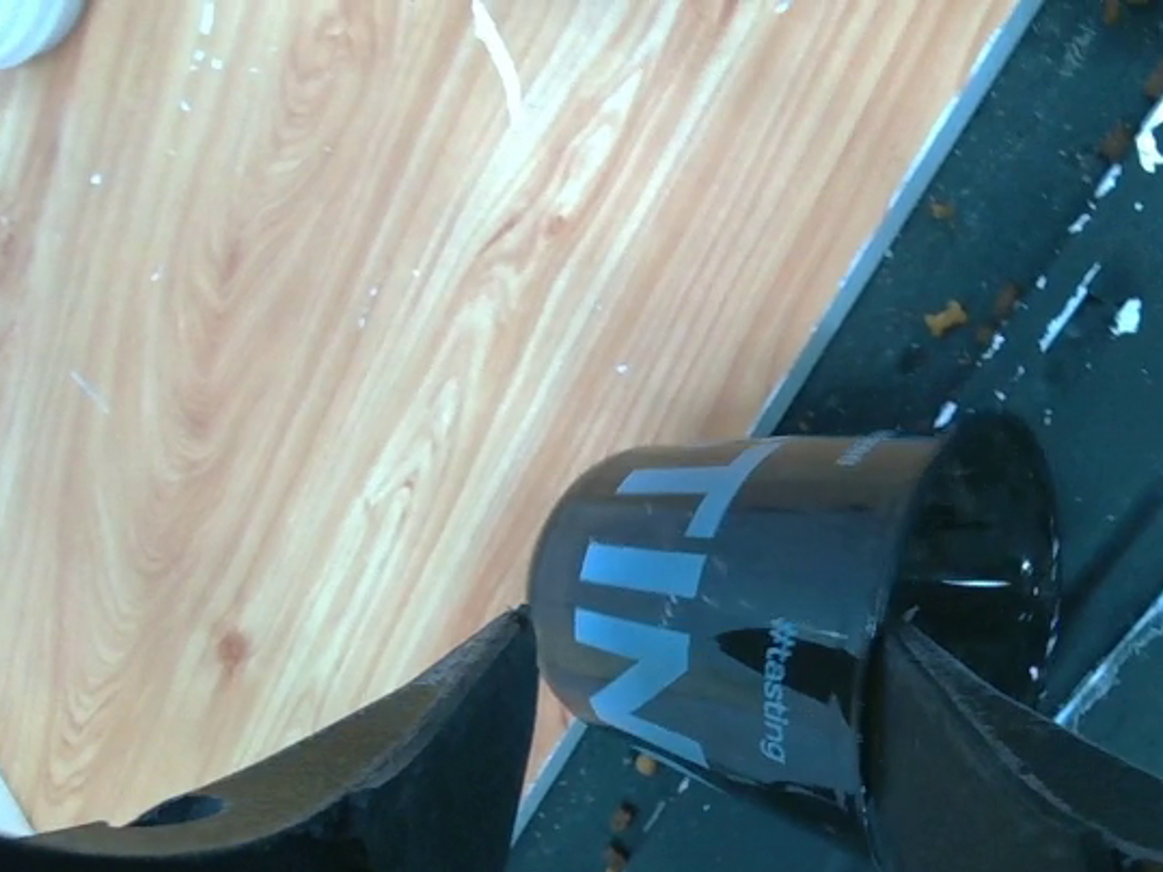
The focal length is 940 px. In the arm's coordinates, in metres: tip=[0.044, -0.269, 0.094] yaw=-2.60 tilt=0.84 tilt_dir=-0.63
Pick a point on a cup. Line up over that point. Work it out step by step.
Cup: at (734, 555)
Where the gripper would land: (713, 629)
Offset right in the picture ~ 0.001 m
Offset up in the picture ~ 0.012 m
Picture right, in the arm's axes = (cos(yaw), sin(yaw)) = (cos(-2.60), sin(-2.60)) = (-0.857, -0.516)
Picture up, in the arm's axes = (-sin(yaw), cos(yaw)) = (0.516, -0.857)
Move = offset right * picture right + offset up * picture up = 0.001 * (-0.857, -0.516) + 0.012 * (0.516, -0.857) = (0.005, -0.011) m
New position = tip + move = (0.044, -0.269) + (0.005, -0.011) = (0.049, -0.280) m
Length of the move = sqrt(0.005**2 + (-0.011)**2) = 0.012 m
Lined up already (within 0.02 m)? 0.012 < 0.02, so yes
